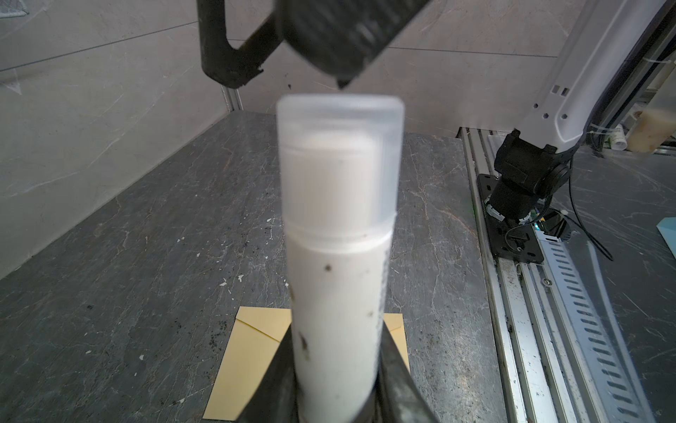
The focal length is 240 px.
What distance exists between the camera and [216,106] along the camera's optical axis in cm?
75.1

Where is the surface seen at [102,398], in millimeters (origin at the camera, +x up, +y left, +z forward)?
(-203, 256, 258)

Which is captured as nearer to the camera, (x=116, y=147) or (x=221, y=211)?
(x=221, y=211)

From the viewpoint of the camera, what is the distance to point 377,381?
0.068 metres

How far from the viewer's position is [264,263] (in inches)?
14.69

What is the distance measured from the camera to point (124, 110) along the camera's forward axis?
1.677 feet

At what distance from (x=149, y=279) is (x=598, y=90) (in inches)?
25.10

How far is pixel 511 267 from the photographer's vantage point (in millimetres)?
361

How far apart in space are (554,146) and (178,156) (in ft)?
2.428

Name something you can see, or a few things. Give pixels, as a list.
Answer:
- white cylindrical plastic glue stick (336, 256)

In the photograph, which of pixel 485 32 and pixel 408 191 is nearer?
pixel 408 191

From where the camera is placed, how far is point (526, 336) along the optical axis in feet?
0.965

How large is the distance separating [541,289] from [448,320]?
147mm

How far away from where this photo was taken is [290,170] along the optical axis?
0.144ft

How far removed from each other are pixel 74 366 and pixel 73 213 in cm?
30.6

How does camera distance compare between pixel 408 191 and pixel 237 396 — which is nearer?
pixel 237 396

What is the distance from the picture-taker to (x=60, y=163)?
42.5cm

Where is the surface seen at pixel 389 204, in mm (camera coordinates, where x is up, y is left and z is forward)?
(-1, -11, 49)
